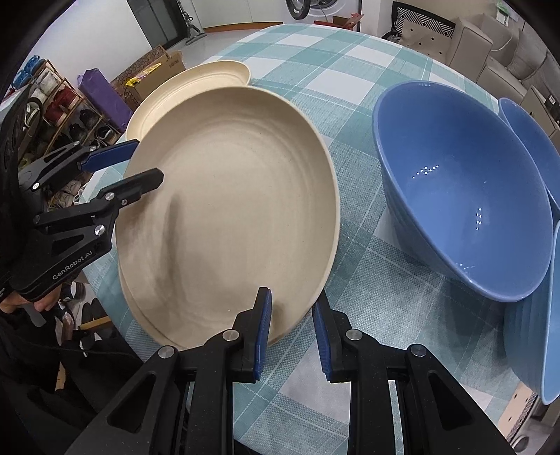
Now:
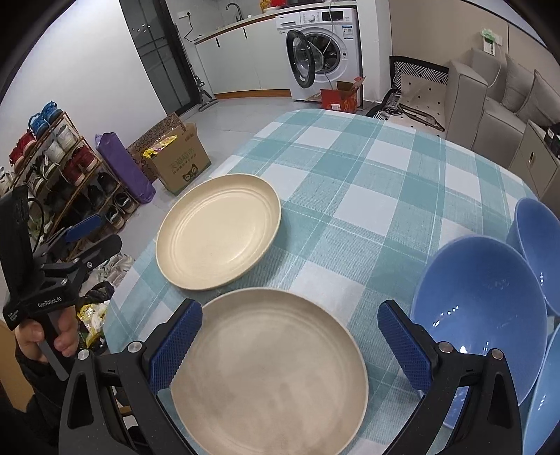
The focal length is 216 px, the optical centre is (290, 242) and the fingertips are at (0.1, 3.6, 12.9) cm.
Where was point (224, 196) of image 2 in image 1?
[198, 81]
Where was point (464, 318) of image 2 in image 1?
[447, 180]
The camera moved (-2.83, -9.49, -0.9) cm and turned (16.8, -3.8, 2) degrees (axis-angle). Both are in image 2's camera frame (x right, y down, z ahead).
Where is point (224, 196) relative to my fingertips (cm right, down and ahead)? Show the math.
In image 1: (198, 81)
Lens distortion: too large to triangulate
Estimated depth ≈ 33.2 cm
Right of the camera ≈ -10.7 cm
Down from the camera ≈ -7.4 cm
From the fingertips = (right, down, depth) - fingertips = (-10.7, -7.4, 33.2) - (0.1, 3.6, 12.9) = (-10.8, -11.0, 20.3) cm
Between the fingers? no
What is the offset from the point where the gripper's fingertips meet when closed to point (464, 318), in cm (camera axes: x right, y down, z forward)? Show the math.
In image 1: (447, 180)
Lens distortion: too large to triangulate
Estimated depth ≈ 16.4 cm
Right of the camera ≈ 18.9 cm
Down from the camera ≈ 8.3 cm
From the fingertips = (right, down, depth) - fingertips = (18.9, 8.3, 16.4) - (0.1, 3.6, 12.9) = (18.8, 4.7, 3.5) cm
Between the fingers? no
